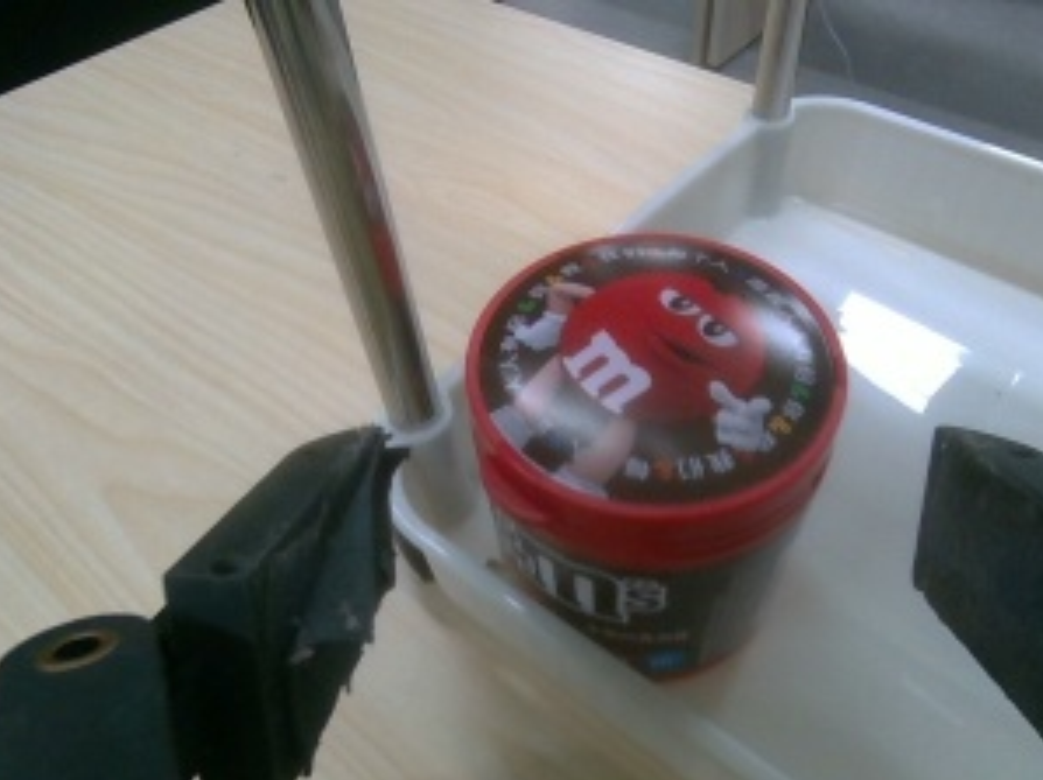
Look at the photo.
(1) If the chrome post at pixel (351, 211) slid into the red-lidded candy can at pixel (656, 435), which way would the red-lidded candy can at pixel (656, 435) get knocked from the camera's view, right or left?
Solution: right
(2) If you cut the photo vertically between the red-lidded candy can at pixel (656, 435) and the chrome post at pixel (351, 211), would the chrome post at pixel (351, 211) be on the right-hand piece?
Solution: no
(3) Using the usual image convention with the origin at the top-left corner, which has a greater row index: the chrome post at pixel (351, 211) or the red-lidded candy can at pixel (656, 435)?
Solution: the red-lidded candy can
